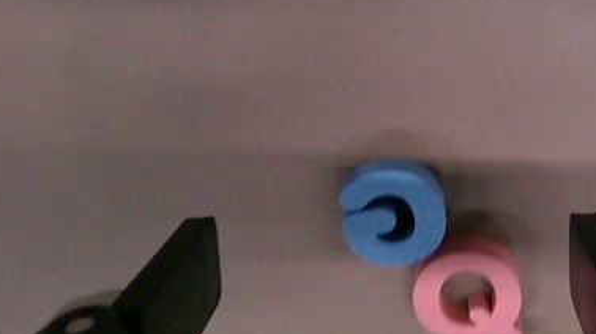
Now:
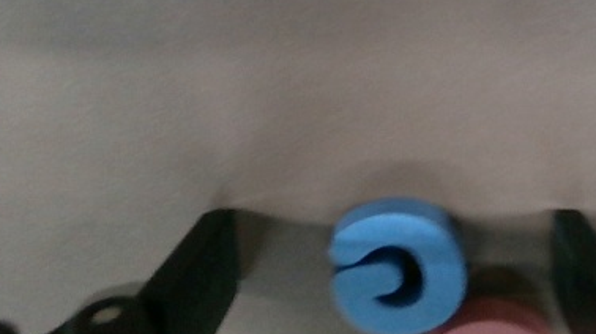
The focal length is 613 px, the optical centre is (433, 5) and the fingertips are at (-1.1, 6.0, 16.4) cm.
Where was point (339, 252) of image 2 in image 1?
[346, 201]
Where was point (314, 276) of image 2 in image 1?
[318, 203]
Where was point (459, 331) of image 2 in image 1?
[443, 259]
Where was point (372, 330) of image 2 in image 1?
[374, 260]
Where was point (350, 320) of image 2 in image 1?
[356, 253]
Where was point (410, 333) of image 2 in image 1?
[405, 262]
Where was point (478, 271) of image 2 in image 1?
[457, 212]
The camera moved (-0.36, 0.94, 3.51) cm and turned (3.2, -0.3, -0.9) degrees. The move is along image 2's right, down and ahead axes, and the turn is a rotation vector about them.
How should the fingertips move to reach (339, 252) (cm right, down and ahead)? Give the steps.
Match in image 1: (346, 201)
Lens distortion: small, but the point shifts too little to triangulate reliably
Depth by eye ≈ 14.2 cm
Right of the camera = (x − centre x) × depth ÷ focal length = (339 − 433) × 14.2 ÷ 613 = -2.2 cm
Down from the camera = (y − centre y) × depth ÷ focal length = (252 − 5) × 14.2 ÷ 613 = 5.7 cm
From the fingertips = (right, down, depth) − fingertips = (-2.2, 5.7, 14.2) − (-1.1, 6.0, 16.4) = (-1.1, -0.3, -2.2) cm
Between the fingers? yes
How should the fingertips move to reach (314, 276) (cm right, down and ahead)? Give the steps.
Match in image 1: (318, 203)
Lens distortion: too large to triangulate
Depth by eye ≈ 15.0 cm
Right of the camera = (x − centre x) × depth ÷ focal length = (314 − 433) × 15.0 ÷ 613 = -2.9 cm
Down from the camera = (y − centre y) × depth ÷ focal length = (276 − 5) × 15.0 ÷ 613 = 6.6 cm
From the fingertips = (right, down, depth) − fingertips = (-2.9, 6.6, 15.0) − (-1.1, 6.0, 16.4) = (-1.8, 0.6, -1.4) cm
Between the fingers? yes
